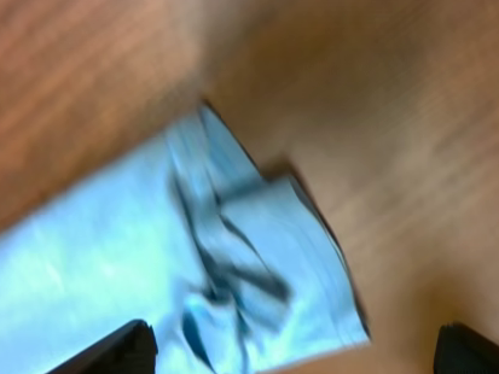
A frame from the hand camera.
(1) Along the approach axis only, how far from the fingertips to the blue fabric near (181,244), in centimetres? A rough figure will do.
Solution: Approx. 11 cm.
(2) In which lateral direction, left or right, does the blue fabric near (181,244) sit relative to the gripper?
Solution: Left.
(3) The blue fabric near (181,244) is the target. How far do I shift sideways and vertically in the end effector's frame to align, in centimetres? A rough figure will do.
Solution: Left: 6 cm and down: 4 cm.
